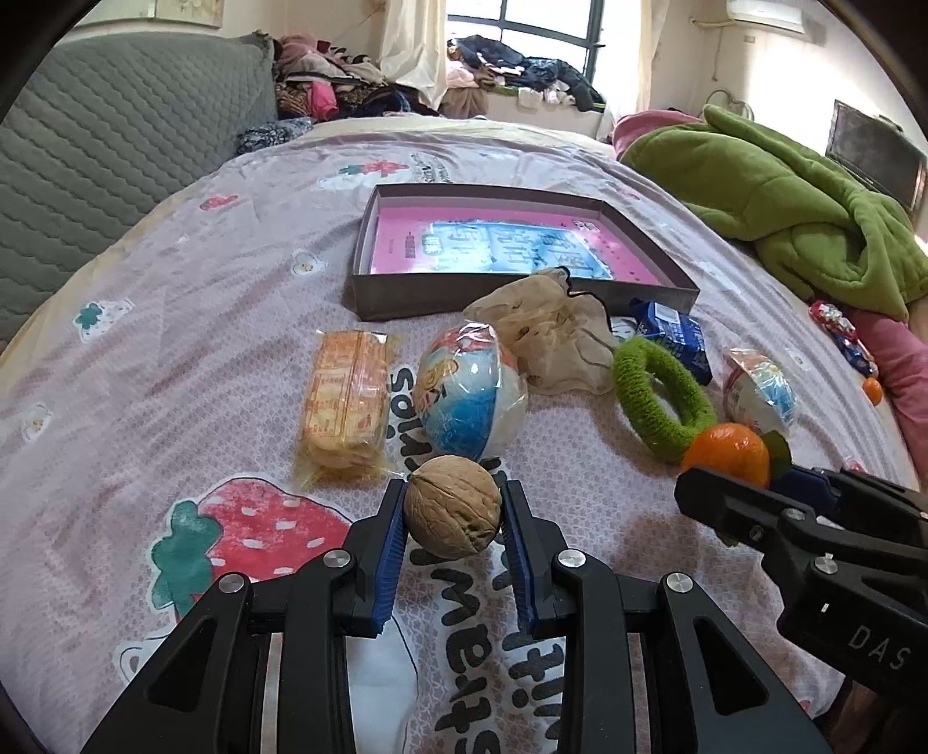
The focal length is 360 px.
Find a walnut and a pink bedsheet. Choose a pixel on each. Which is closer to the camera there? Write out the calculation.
Walnut: at (452, 506), depth ~ 9.7 cm
Pink bedsheet: at (174, 325), depth ~ 21.3 cm
Comparison: 9.7 < 21.3
Closer: walnut
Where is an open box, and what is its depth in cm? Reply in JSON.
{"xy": [426, 294], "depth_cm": 23.8}
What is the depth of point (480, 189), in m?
0.384
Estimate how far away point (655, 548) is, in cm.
13.3
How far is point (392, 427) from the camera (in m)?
0.180
